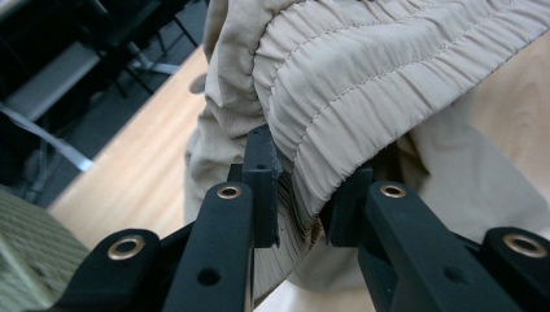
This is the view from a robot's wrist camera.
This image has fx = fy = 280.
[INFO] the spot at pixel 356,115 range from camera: 9.0cm
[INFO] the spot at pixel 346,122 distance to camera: 9.0cm
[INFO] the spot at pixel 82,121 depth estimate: 188.5cm
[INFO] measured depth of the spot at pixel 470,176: 22.3cm
